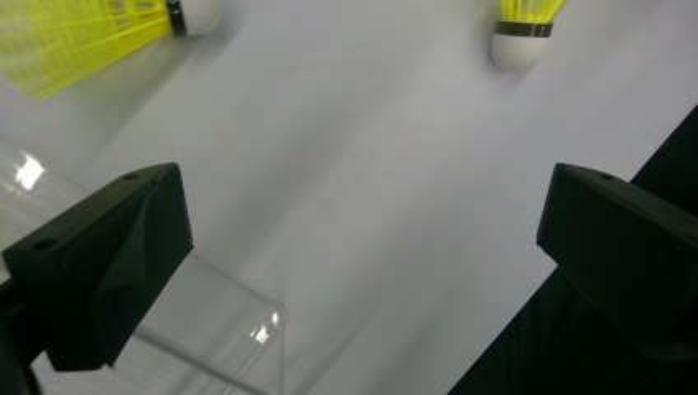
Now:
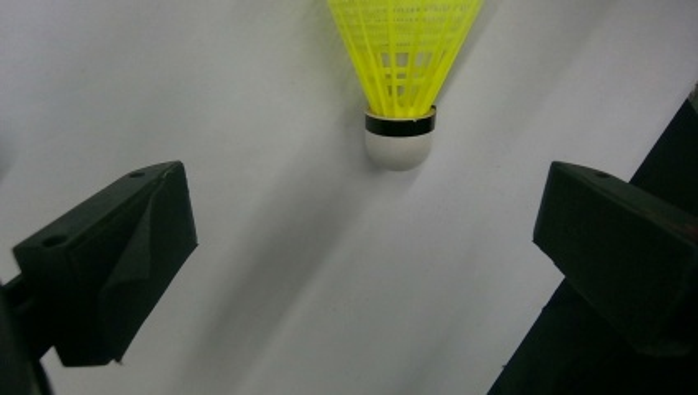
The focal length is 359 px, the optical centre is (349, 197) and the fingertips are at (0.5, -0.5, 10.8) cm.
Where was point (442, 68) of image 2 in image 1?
out of view
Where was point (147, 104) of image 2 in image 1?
out of view
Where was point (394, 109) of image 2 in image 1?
[526, 15]
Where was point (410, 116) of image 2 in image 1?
[538, 20]
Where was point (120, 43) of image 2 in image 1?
out of view
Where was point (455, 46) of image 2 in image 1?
out of view
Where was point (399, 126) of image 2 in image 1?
[526, 28]
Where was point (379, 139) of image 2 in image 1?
[506, 38]
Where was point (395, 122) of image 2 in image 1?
[524, 24]
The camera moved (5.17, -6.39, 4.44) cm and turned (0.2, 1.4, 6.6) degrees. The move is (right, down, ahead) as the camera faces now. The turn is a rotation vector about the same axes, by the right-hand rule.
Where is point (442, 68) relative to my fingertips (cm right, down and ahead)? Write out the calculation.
Same point in image 1: out of view, so can't triangulate
Estimated depth ~ 12.0 cm
Right of the camera = (x - centre x) * depth / focal length = (442 - 349) * 12.0 / 359 = 3.1 cm
Down from the camera = (y - centre y) * depth / focal length = (68 - 197) * 12.0 / 359 = -4.3 cm
Offset = (right, down, depth) - fingertips = (3.1, -4.3, 12.0) - (0.5, -0.5, 10.8) = (2.6, -3.8, 1.2) cm
Between the fingers? no
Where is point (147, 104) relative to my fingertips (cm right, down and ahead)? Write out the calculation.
Same point in image 1: out of view, so can't triangulate
Estimated depth ~ 13.1 cm
Right of the camera = (x - centre x) * depth / focal length = (147 - 349) * 13.1 / 359 = -7.4 cm
Down from the camera = (y - centre y) * depth / focal length = (104 - 197) * 13.1 / 359 = -3.4 cm
Offset = (right, down, depth) - fingertips = (-7.4, -3.4, 13.1) - (0.5, -0.5, 10.8) = (-7.9, -2.9, 2.3) cm
Between the fingers? no
